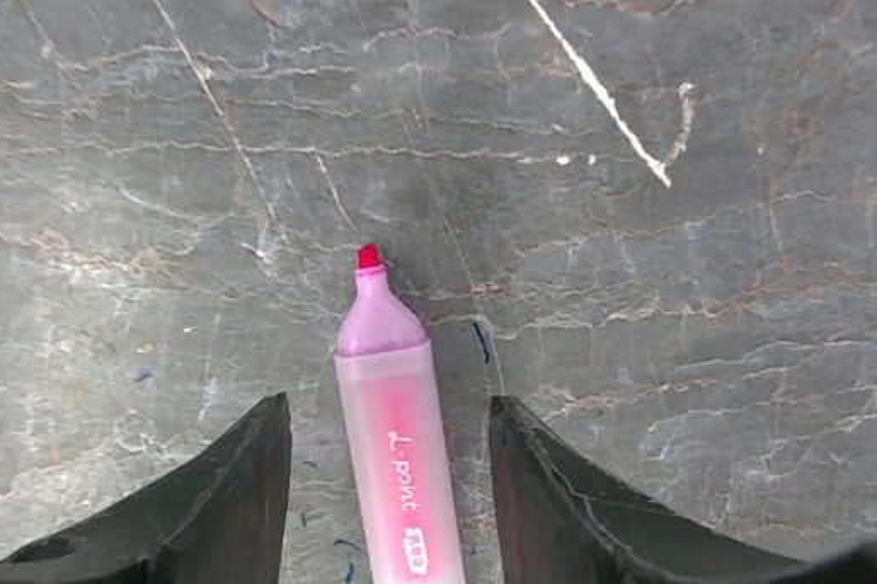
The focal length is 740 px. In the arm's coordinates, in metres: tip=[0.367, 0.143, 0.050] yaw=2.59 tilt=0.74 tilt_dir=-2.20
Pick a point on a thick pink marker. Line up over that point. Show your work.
Thick pink marker: at (384, 346)
Going straight down, the gripper lands at: (383, 382)
Offset right in the picture ≈ 0.000 m
Offset up in the picture ≈ 0.008 m
Picture right, in the arm's axes = (cos(yaw), sin(yaw)) = (cos(2.59), sin(2.59)) = (-0.852, 0.524)
Picture up, in the arm's axes = (-sin(yaw), cos(yaw)) = (-0.524, -0.852)
Move = offset right × picture right + offset up × picture up = 0.000 × (-0.852, 0.524) + 0.008 × (-0.524, -0.852) = (-0.004, -0.007) m
Target = tip + move = (0.367, 0.143) + (-0.004, -0.007) = (0.363, 0.136) m
Distance to move = √((-0.004)² + (-0.007)²) = 0.008 m
Lined up before moving (within 0.02 m)? 0.008 < 0.02, so yes
